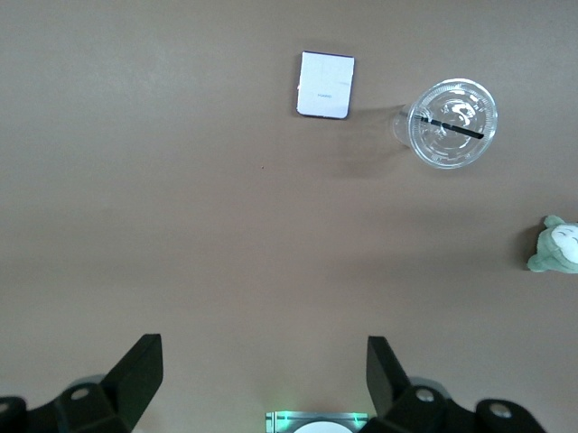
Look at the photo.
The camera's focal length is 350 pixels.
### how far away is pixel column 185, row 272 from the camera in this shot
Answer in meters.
Pixel column 185, row 272 sits about 0.589 meters away.

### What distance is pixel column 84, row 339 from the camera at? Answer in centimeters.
Roughly 62.5 centimeters from the viewpoint.

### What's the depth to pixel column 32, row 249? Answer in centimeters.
Somewhere near 58.1 centimeters.

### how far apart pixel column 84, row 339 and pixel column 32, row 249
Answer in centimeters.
Best guess: 18.3 centimeters.

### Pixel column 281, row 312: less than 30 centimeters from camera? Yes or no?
No

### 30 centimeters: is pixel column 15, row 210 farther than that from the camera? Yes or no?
Yes

